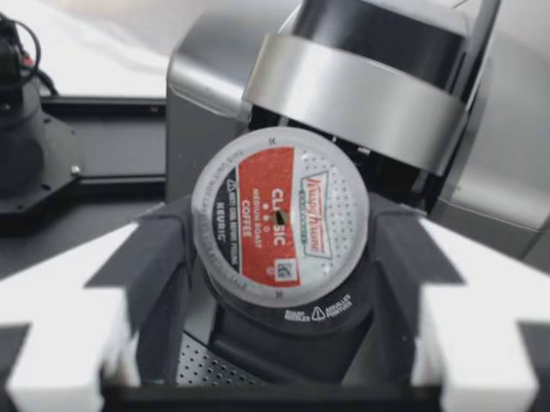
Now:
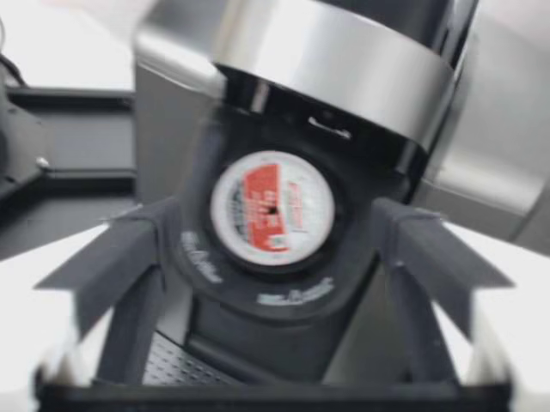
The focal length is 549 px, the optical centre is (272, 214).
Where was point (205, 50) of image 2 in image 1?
[237, 78]
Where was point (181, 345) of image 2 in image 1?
[206, 345]
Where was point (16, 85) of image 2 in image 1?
[49, 95]
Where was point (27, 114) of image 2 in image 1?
[62, 124]
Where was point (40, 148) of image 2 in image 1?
[74, 156]
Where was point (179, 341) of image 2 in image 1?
[204, 340]
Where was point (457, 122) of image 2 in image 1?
[471, 144]
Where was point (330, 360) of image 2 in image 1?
[351, 362]
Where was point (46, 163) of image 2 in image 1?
[80, 171]
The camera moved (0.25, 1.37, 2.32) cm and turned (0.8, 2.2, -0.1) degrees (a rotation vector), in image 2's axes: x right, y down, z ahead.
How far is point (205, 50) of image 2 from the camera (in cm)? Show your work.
In image 1: (237, 78)
Lens distortion: small
Without the rotation = (237, 78) rotated by (-0.8, -2.2, 0.1) degrees = (216, 86)
Disparity in y = 86 - 50 = 36 px
Pixels from centre = 86 - 214 = -128 px
Depth = (focal length * move down - pixels from centre * move ahead) / disparity = (549 * 1.37 - (-128) * 2.32) / 36 = (752.13 - (-296.96)) / 36 = 1049.09 / 36 = 29.1 cm
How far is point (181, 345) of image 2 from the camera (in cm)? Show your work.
In image 1: (206, 345)
Lens distortion: small
Without the rotation = (206, 345) rotated by (-0.8, -2.2, 0.1) degrees = (184, 354)
Disparity in y = 354 - 345 = 9 px, too small to triangulate
Depth by eye ≈ 46.0 cm
